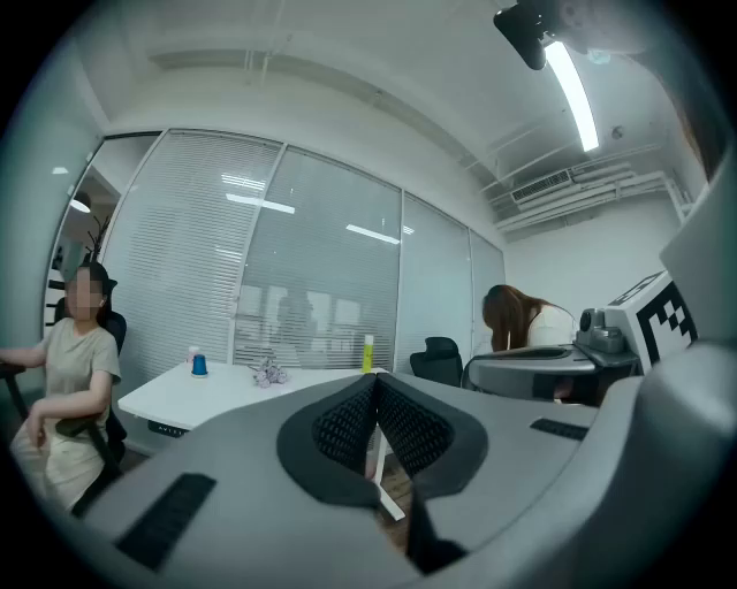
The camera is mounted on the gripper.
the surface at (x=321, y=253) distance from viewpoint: 1.1 meters.
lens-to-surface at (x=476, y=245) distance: 2.0 meters.
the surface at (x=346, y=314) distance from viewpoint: 1.1 meters.
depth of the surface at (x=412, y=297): 1.4 meters.
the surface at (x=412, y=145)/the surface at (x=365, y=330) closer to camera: The surface at (x=365, y=330).
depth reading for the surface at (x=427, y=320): 1.4 meters.
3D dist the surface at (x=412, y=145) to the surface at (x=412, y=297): 1.8 meters.
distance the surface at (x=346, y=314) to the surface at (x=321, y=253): 0.4 meters.
